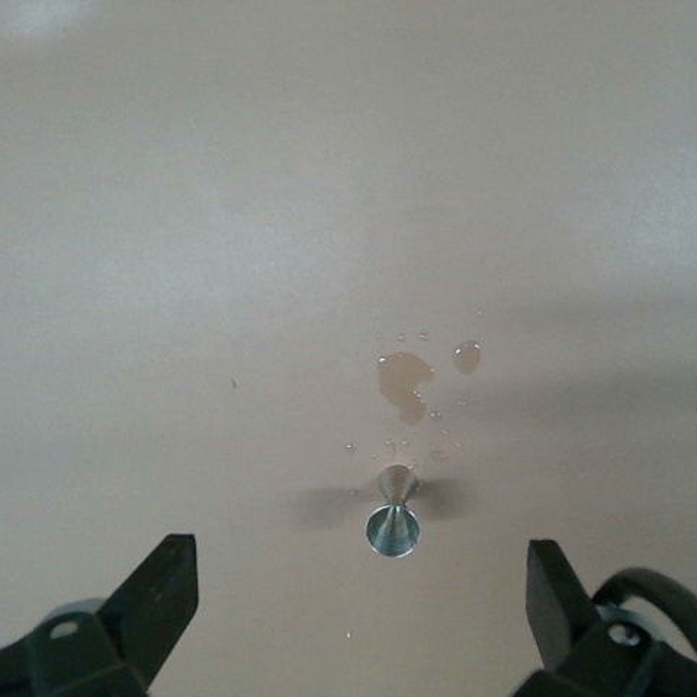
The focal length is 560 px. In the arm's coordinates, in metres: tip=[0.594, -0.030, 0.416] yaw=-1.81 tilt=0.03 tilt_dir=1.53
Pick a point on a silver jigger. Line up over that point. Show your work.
Silver jigger: at (401, 537)
Spot straight below the gripper: (400, 376)
Offset right in the picture ≈ 0.001 m
Offset up in the picture ≈ -0.134 m
Picture right, in the arm's axes = (cos(yaw), sin(yaw)) = (cos(-1.81), sin(-1.81)) = (-0.237, -0.972)
Picture up, in the arm's axes = (-sin(yaw), cos(yaw)) = (0.972, -0.237)
Move = offset right * picture right + offset up * picture up = 0.001 * (-0.237, -0.972) + (-0.134) * (0.972, -0.237) = (-0.130, 0.031) m
Target = tip + move = (0.594, -0.030) + (-0.130, 0.031) = (0.464, 0.001) m
Length of the move = sqrt((-0.130)^2 + 0.031^2) = 0.134 m
Lined up before moving (within 0.02 m)? 0.134 >= 0.02, so no
